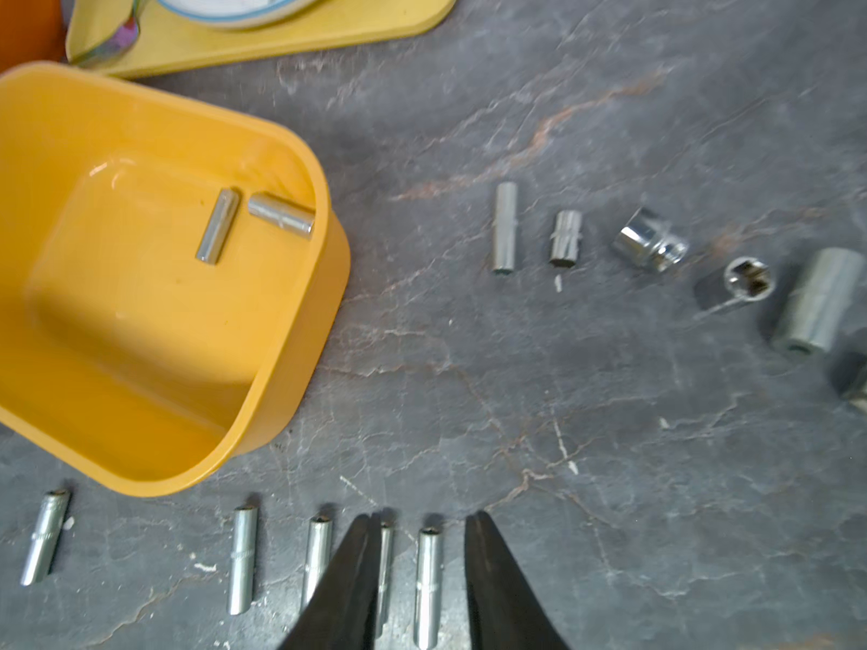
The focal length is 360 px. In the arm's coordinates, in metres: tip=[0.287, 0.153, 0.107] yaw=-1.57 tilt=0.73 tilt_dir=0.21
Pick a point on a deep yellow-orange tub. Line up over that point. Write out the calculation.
Deep yellow-orange tub: at (144, 357)
Where the gripper would land: (457, 477)
Offset right in the picture ≈ -0.196 m
Offset up in the picture ≈ 0.061 m
Picture right, in the arm's axes = (cos(yaw), sin(yaw)) = (cos(-1.57), sin(-1.57)) = (0.001, -1.000)
Picture up, in the arm's axes = (-sin(yaw), cos(yaw)) = (1.000, 0.001)
Move = offset right × picture right + offset up × picture up = -0.196 × (0.001, -1.000) + 0.061 × (1.000, 0.001) = (0.061, 0.196) m
Goal = tip + move = (0.287, 0.153) + (0.061, 0.196) = (0.348, 0.349) m
Distance to move = √(0.061² + 0.196²) = 0.205 m
Lined up before moving (within 0.02 m)? 0.205 ≥ 0.02, so no
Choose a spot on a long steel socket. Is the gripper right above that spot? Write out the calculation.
Long steel socket: at (54, 504)
Where the gripper would land: (457, 477)
Offset right in the picture ≈ -0.238 m
Offset up in the picture ≈ -0.021 m
Picture right, in the arm's axes = (cos(yaw), sin(yaw)) = (cos(-1.57), sin(-1.57)) = (0.001, -1.000)
Picture up, in the arm's axes = (-sin(yaw), cos(yaw)) = (1.000, 0.001)
Move = offset right × picture right + offset up × picture up = -0.238 × (0.001, -1.000) + (-0.021) × (1.000, 0.001) = (-0.021, 0.238) m
Goal = tip + move = (0.287, 0.153) + (-0.021, 0.238) = (0.266, 0.391) m
Distance to move = √((-0.021)² + 0.238²) = 0.239 m
Lined up (within 0.02 m)? 0.239 ≥ 0.02, so no
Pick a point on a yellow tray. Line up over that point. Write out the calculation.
Yellow tray: at (176, 44)
Where the gripper would land: (457, 477)
Offset right in the picture ≈ -0.209 m
Offset up in the picture ≈ 0.286 m
Picture right, in the arm's axes = (cos(yaw), sin(yaw)) = (cos(-1.57), sin(-1.57)) = (0.001, -1.000)
Picture up, in the arm's axes = (-sin(yaw), cos(yaw)) = (1.000, 0.001)
Move = offset right × picture right + offset up × picture up = -0.209 × (0.001, -1.000) + 0.286 × (1.000, 0.001) = (0.286, 0.209) m
Goal = tip + move = (0.287, 0.153) + (0.286, 0.209) = (0.573, 0.362) m
Distance to move = √(0.286² + 0.209²) = 0.354 m
Lined up before moving (within 0.02 m)? 0.354 ≥ 0.02, so no
